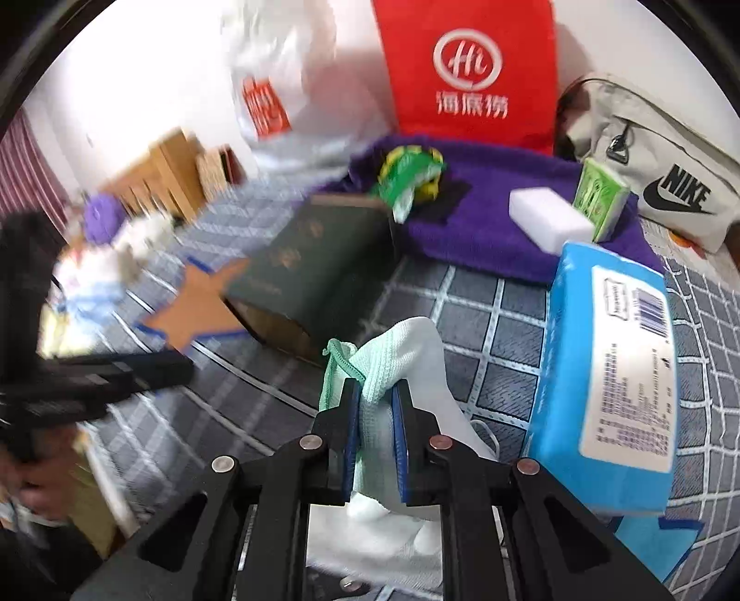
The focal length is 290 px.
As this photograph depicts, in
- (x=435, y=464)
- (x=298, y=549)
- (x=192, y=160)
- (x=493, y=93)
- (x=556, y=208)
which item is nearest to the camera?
(x=298, y=549)

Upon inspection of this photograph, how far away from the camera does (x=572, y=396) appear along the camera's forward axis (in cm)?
10.1

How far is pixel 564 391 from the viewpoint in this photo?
0.342ft

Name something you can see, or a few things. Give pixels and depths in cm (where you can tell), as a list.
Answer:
- white sponge [548, 217]: 19.9 cm
- blue tissue pack [606, 370]: 10.1 cm
- green cuff [407, 352]: 12.1 cm
- Nike pouch [662, 185]
- purple towel [486, 217]: 26.2 cm

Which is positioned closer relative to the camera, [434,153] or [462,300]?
[462,300]

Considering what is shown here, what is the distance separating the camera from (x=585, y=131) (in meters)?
0.239

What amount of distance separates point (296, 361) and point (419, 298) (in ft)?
0.343

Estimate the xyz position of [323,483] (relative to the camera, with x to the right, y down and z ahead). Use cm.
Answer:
(-1.4, 4.4, 6.4)

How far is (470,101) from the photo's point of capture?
0.276 m

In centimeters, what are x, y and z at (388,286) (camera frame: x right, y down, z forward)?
(1.0, -2.3, 23.0)

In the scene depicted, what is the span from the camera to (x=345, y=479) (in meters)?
0.066

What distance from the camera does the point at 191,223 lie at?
0.384 m

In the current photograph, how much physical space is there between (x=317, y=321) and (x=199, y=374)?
0.445ft

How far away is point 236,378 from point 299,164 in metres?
0.353

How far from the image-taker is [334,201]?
21.3 centimetres

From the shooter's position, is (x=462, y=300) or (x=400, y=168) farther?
(x=400, y=168)

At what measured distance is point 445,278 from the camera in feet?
0.740

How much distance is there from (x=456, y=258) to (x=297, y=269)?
4.85 inches
